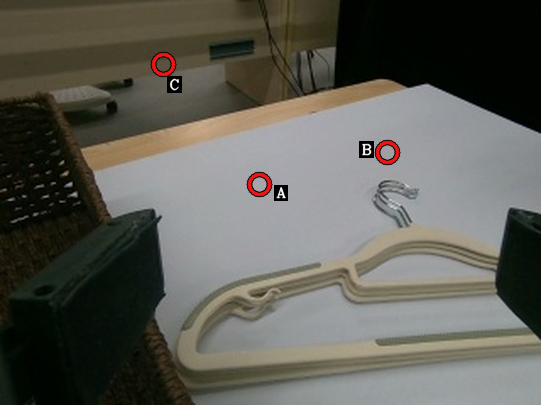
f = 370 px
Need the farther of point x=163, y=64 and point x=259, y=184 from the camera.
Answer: point x=163, y=64
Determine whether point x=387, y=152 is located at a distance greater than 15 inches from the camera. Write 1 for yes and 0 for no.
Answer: 1
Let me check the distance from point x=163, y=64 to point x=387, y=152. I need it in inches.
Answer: around 48.9 inches
